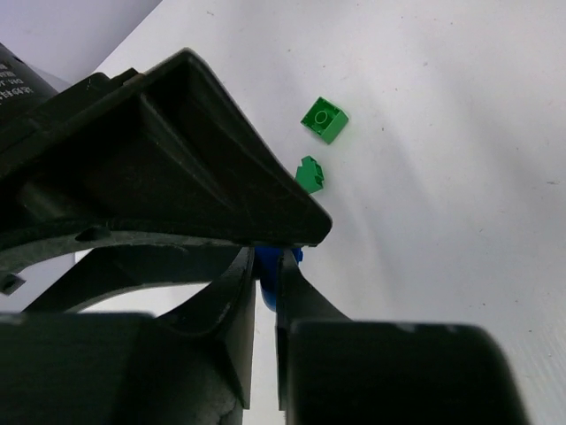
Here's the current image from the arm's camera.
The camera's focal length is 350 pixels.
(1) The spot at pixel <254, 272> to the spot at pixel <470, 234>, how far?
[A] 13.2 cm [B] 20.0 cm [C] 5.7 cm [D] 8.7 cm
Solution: B
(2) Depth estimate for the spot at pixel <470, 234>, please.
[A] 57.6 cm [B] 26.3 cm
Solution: B
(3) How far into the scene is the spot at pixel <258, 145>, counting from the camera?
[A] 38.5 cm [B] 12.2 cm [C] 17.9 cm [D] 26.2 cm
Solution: B
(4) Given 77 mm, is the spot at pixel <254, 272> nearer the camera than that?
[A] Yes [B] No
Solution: B
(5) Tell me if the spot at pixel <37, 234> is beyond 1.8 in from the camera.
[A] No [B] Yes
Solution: B
